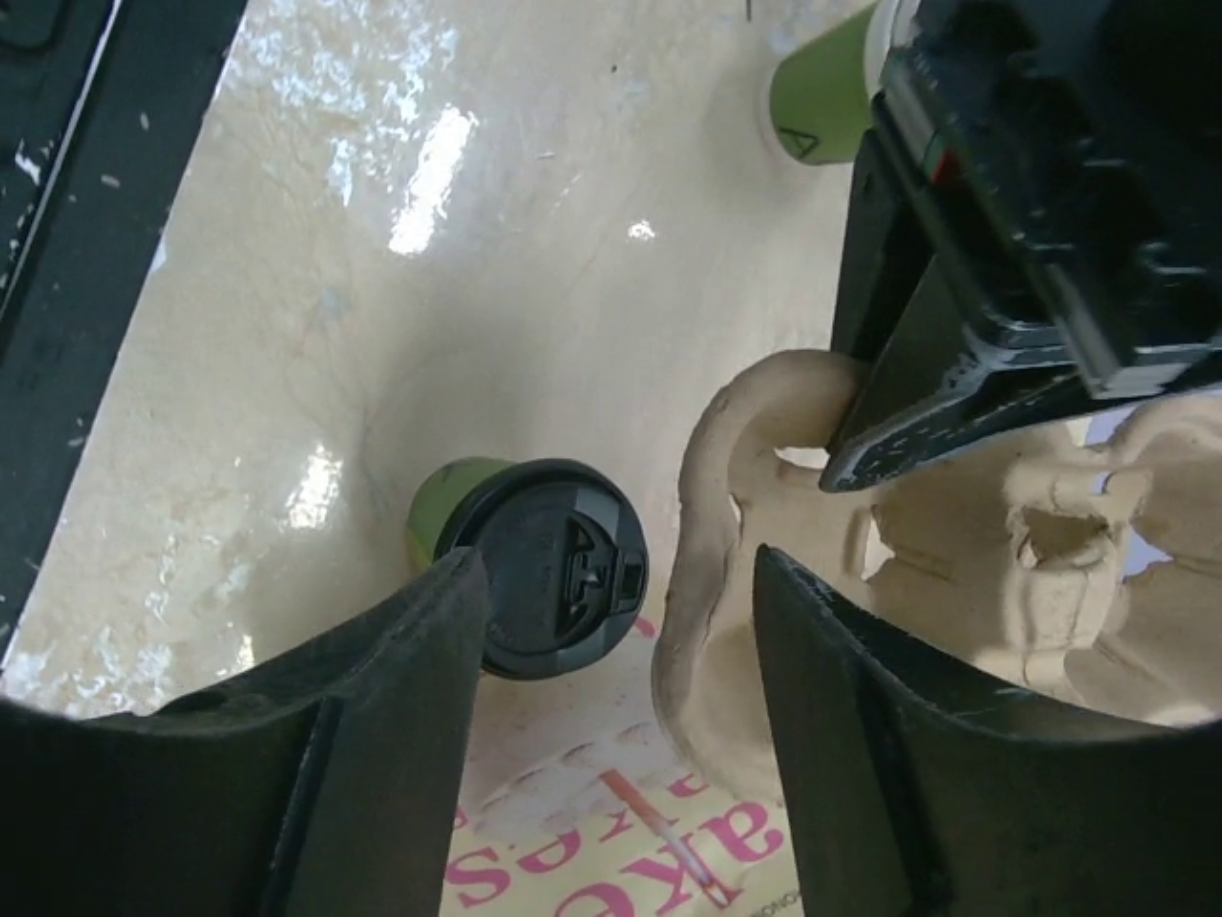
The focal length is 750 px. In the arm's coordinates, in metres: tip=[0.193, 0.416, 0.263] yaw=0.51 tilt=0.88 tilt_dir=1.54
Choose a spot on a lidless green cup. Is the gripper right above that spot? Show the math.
Lidless green cup: pixel (825, 96)
Spot straight below the gripper: (350, 439)
Gap right in the image ≈ 0.231 m
Gap up in the image ≈ 0.172 m
Image right, in the arm's axes = (cos(yaw), sin(yaw)) = (cos(0.51), sin(0.51)) = (0.873, 0.488)
Image up, in the arm's axes = (-sin(yaw), cos(yaw)) = (-0.488, 0.873)
Move = gap right · image right + gap up · image up = 0.231 · (0.873, 0.488) + 0.172 · (-0.488, 0.873) = (0.118, 0.263) m
New position = tip + move = (0.193, 0.416) + (0.118, 0.263) = (0.311, 0.679) m
Distance to move = √(0.118² + 0.263²) = 0.288 m
Lined up (within 0.02 m)? 0.288 ≥ 0.02, so no
